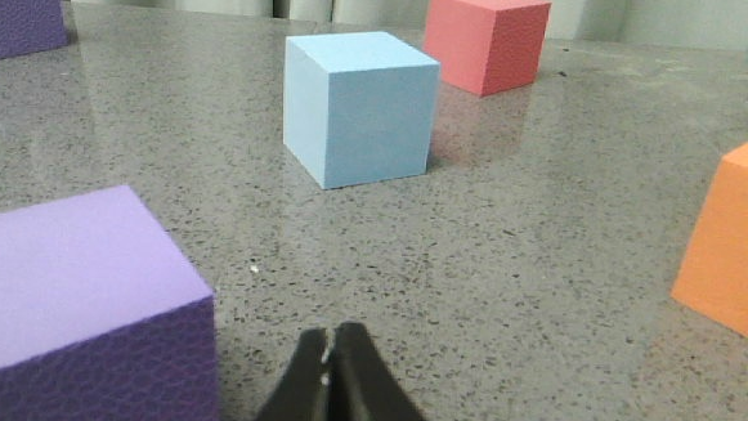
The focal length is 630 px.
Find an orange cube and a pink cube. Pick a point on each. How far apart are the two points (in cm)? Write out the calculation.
Orange cube: at (712, 281), depth ~ 23.7 cm
Pink cube: at (483, 30), depth ~ 43.1 cm
Difference in the image plane ~ 15.0 cm
Depth difference = 43.1 - 23.7 = 19.4 cm
Distance = sqrt(difference in the image plane**2 + depth difference**2) = sqrt(15.0**2 + 19.4**2) = 24.5 cm
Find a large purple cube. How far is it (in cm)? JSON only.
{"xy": [71, 393], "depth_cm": 13.5}
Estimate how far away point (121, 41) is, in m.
0.511
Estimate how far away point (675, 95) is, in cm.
46.9
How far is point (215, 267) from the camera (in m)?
0.252
